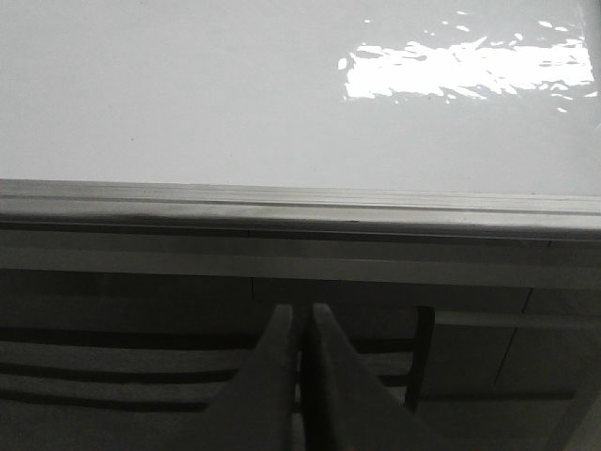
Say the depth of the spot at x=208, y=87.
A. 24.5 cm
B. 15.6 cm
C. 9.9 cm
A.
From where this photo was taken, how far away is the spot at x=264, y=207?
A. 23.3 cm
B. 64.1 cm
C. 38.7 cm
A.
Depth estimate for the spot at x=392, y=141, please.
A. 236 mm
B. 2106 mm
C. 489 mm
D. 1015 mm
A.
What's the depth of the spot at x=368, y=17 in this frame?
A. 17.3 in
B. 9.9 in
B.
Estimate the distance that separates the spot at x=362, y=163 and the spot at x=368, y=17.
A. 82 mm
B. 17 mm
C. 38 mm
A.
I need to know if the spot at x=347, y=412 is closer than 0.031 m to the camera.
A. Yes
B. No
B.
